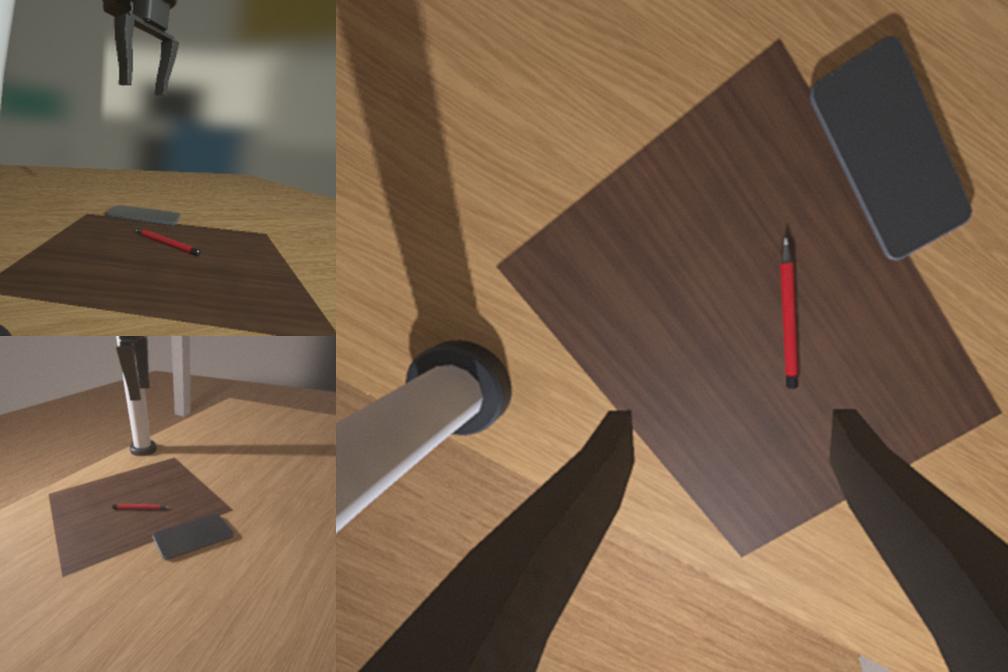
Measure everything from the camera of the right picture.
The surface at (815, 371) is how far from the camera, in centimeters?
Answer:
38.5 centimeters
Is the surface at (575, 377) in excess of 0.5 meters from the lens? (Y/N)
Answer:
N
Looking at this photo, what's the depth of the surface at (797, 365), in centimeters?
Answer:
38.6 centimeters
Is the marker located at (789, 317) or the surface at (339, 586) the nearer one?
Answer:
the marker located at (789, 317)
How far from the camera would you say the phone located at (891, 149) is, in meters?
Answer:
0.315 meters
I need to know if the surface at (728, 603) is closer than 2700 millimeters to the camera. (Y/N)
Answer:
Y
